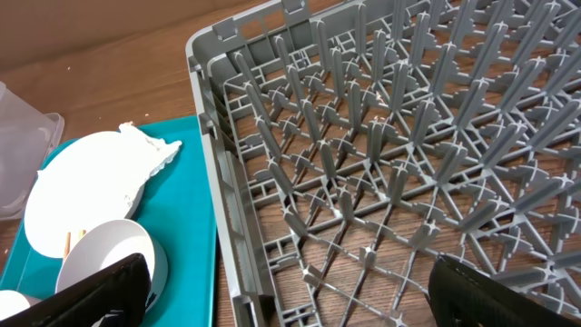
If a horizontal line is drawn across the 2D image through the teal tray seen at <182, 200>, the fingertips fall below it.
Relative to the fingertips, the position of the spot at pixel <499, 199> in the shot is higher.
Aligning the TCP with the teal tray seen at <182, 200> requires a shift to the left.
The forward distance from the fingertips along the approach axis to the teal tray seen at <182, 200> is 26.1 cm.
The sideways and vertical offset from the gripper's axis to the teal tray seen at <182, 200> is 14.2 cm to the left and 13.7 cm down.
